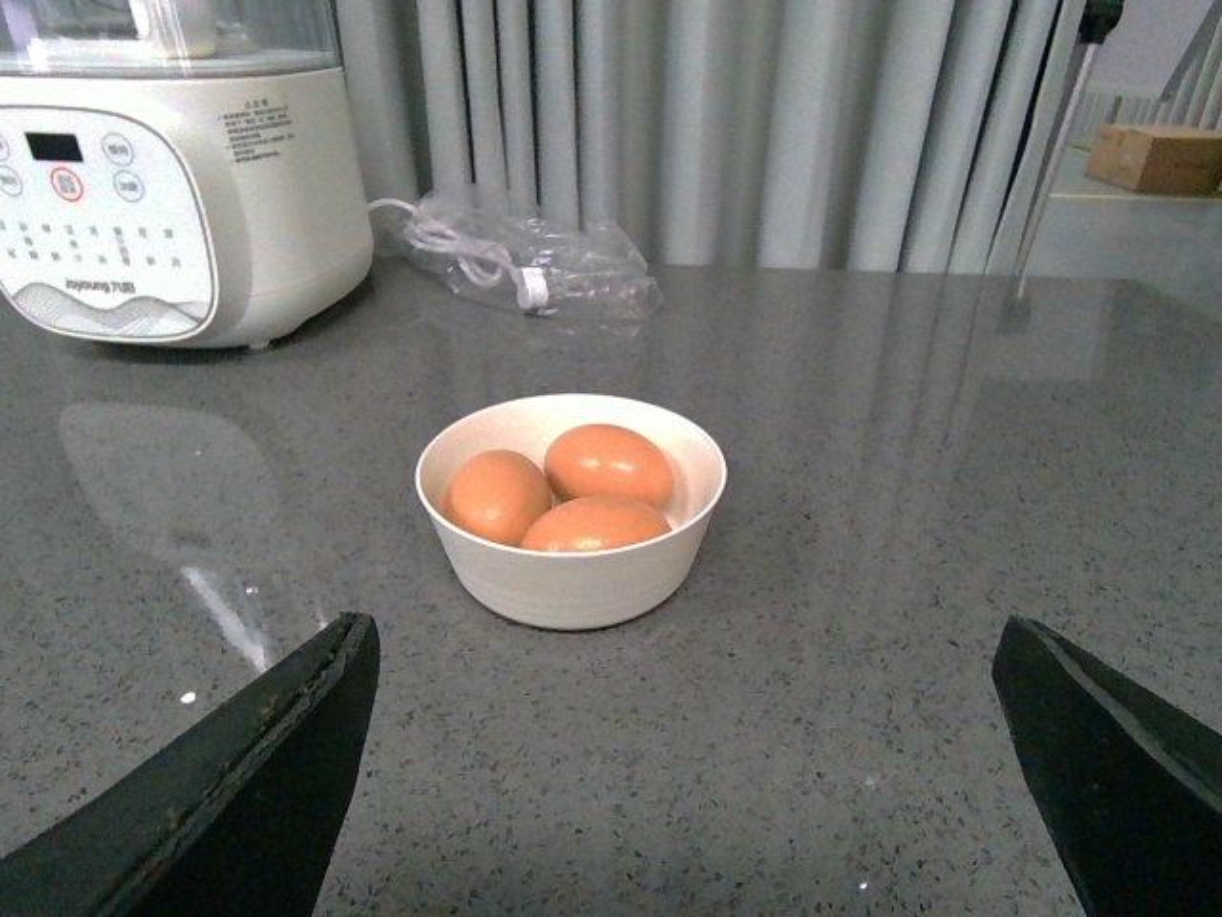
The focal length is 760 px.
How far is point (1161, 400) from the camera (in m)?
0.467
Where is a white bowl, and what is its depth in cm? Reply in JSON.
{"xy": [531, 587], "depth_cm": 26.1}
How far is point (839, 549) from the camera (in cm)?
33.1
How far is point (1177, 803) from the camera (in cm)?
7.2
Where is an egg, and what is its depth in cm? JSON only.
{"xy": [596, 459], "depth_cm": 31.7}
